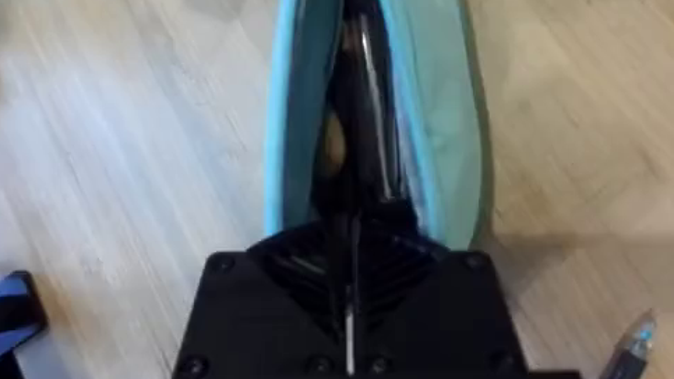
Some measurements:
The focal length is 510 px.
Prompt: I'm trying to tell which is farther from the camera, the point at 67,236 or the pen at pixel 625,361.
A) the point at 67,236
B) the pen at pixel 625,361
Response: A)

Prompt: distance camera the point at 324,81
A) 9 inches
B) 20 inches
C) 4 inches
Response: A)

Prompt: Say which is nearer to the lens: the point at 34,360 or the point at 532,286.
A) the point at 532,286
B) the point at 34,360
Response: A)

Prompt: Tell me the distance between the point at 34,360 and the pen at pixel 625,361.
A) 14 inches
B) 134 inches
C) 64 inches
D) 30 inches
Response: A)

Prompt: What's the distance from my viewpoint to the point at 23,191?
A) 149 inches
B) 32 inches
C) 15 inches
D) 68 inches
Response: C)

Prompt: If you measured straight from the point at 23,191 to the point at 218,184 with a ruler, what would you get?
A) 27 inches
B) 6 inches
C) 13 inches
D) 55 inches
Response: B)

